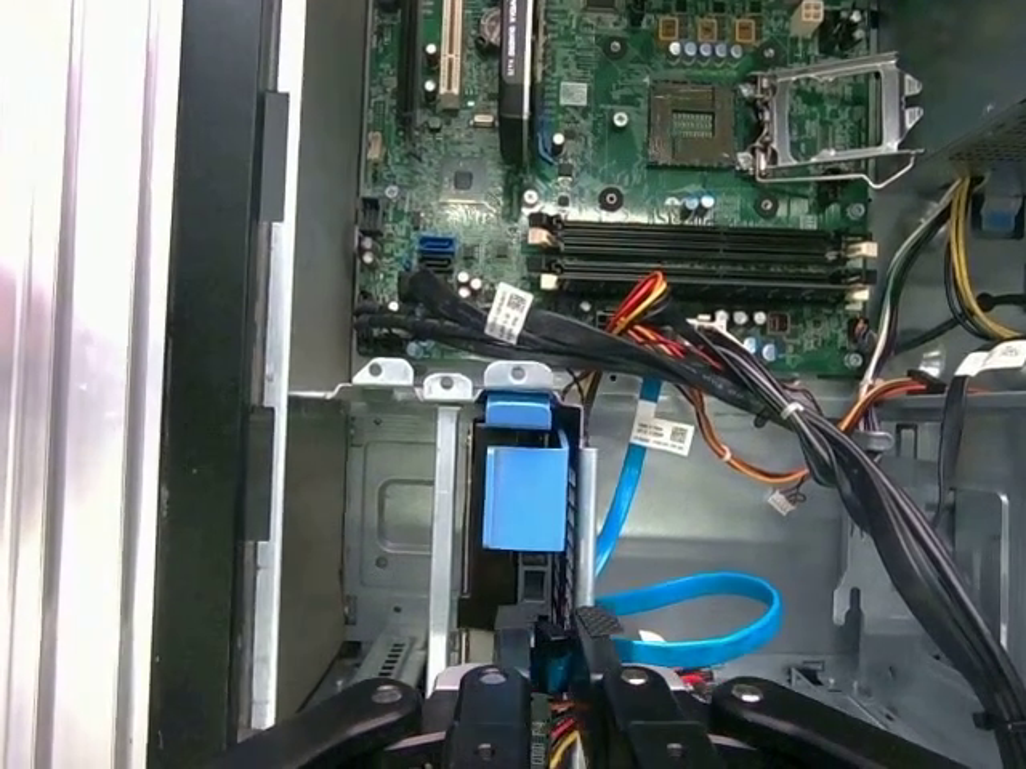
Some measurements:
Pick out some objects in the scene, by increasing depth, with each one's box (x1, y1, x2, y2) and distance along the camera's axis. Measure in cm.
- blue plastic drive caddy: [483, 393, 569, 553]; 16.1 cm
- blue flat cable: [598, 572, 782, 668]; 16.8 cm
- black cable bundle: [356, 271, 1026, 767]; 19.7 cm
- blue flat cable: [596, 378, 660, 574]; 24.6 cm
- yellow wire: [949, 179, 1020, 340]; 28.7 cm
- metal CPU socket bracket: [739, 53, 923, 189]; 30.0 cm
- green motherboard: [357, 0, 875, 375]; 30.6 cm

